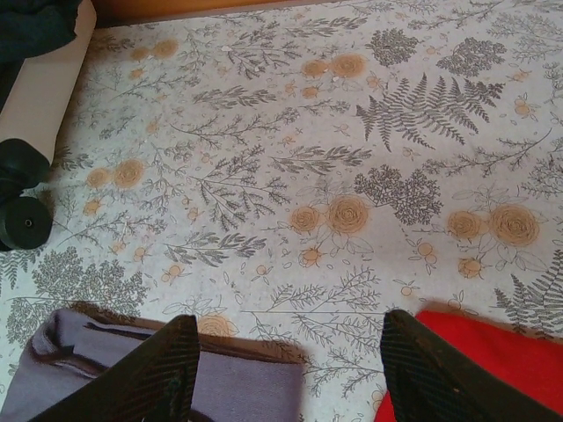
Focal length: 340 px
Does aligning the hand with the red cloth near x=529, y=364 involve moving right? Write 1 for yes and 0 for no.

1

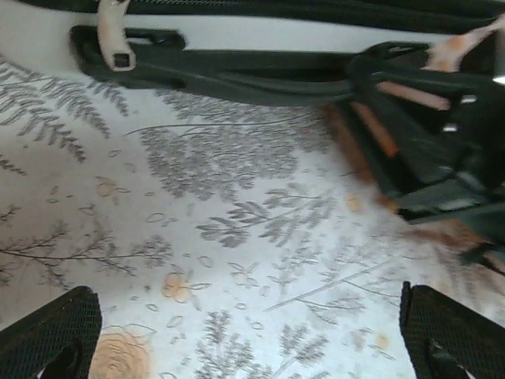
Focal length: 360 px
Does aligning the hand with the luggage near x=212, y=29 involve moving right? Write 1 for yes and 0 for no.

0

